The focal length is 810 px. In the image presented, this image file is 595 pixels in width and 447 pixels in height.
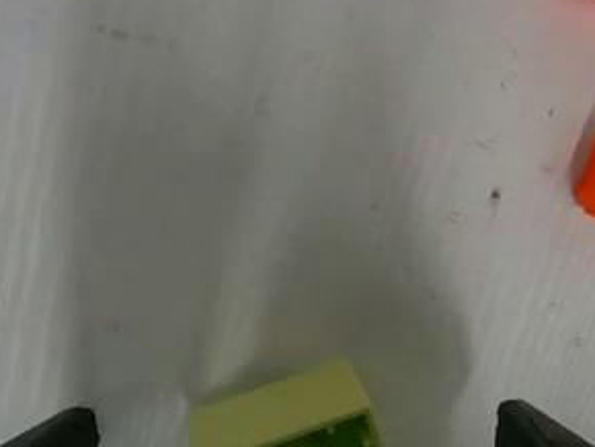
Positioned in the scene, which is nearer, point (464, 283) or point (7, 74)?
point (7, 74)

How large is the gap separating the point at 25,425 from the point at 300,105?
7.7cm

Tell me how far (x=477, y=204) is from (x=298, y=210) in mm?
34

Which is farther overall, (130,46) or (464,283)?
(464,283)

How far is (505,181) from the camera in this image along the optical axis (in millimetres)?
152

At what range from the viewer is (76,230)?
140 millimetres

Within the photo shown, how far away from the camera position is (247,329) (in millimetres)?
150

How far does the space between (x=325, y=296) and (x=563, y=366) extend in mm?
54

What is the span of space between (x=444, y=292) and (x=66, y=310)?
0.230 ft

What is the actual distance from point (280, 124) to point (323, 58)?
0.043 ft

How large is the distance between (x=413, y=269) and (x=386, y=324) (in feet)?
0.04

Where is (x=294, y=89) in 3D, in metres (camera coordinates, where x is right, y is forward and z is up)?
(0.000, 0.140, 0.022)

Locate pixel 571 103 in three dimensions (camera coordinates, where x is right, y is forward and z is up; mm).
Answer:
(50, 150, 22)

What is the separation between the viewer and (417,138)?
0.15 metres

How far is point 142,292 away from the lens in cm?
14.5

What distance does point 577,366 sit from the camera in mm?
166

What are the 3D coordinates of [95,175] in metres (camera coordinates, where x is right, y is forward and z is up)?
(-0.034, 0.138, 0.008)

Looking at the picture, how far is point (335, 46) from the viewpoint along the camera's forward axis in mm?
140

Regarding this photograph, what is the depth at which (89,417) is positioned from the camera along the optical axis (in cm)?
14.4

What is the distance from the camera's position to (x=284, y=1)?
13.6 cm
